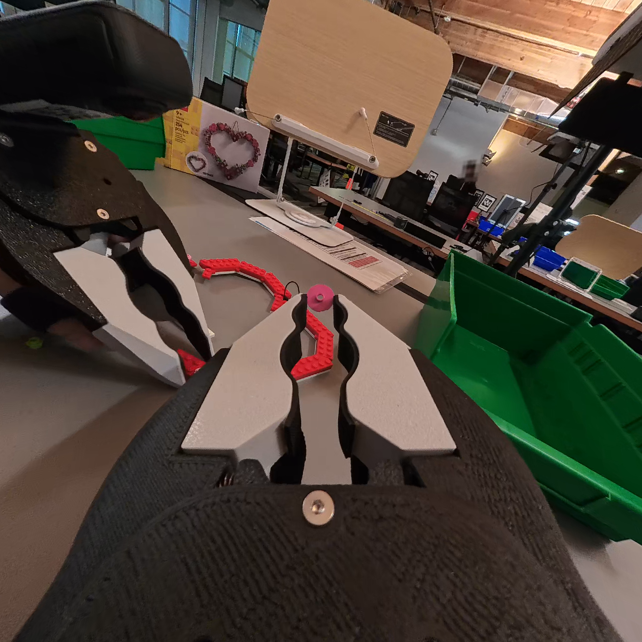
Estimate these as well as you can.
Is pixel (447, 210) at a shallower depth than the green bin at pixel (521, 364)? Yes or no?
no
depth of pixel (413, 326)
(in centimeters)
Close to 39 centimeters.
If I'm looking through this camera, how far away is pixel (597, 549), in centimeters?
Approximately 20 centimeters.
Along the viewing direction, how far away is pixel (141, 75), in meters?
Roughly 0.10 meters.
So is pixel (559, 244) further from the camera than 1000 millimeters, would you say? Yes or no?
yes
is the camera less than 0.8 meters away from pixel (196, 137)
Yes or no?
yes
